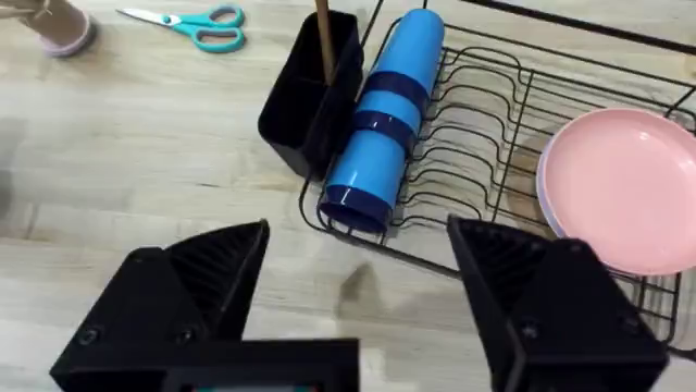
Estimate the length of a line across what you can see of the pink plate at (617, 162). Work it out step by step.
Physical size ≈ 17.2 cm
Edge pixels: (616, 109), (616, 268)
Size in the image = 268 − 109 = 159 px
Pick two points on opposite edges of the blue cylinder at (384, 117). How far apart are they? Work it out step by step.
Physical size ≈ 6.8 cm
Edge pixels: (357, 108), (418, 128)
Size in the image = √((418 − 357)² + (128 − 108)²) = 64 px
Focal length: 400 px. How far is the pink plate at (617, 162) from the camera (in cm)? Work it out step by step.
Distance from the camera = focal length × physical size / size in the image = 400 × 17.2 / 159 = 43.3 cm
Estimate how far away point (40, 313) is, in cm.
46.1
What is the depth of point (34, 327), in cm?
45.6
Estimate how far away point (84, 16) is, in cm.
57.1
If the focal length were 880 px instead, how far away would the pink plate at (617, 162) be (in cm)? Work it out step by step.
Distance from the camera = focal length × physical size / size in the image = 880 × 17.2 / 159 = 95.2 cm
